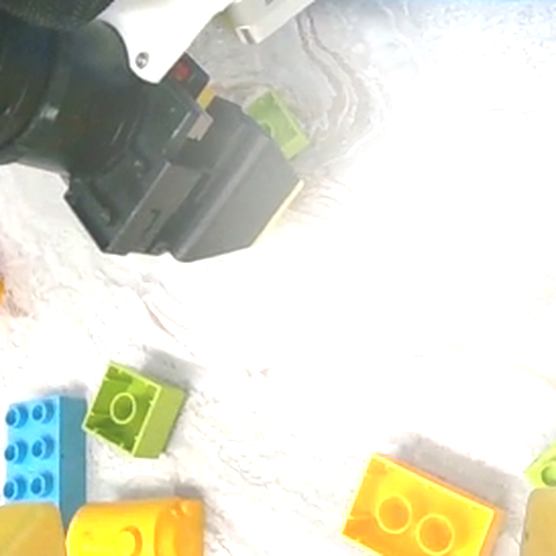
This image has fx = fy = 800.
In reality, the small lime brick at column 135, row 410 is 3.8 centimetres wide.
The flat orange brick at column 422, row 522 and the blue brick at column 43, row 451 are 17.4 centimetres apart.
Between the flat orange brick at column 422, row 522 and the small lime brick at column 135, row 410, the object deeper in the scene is the small lime brick.
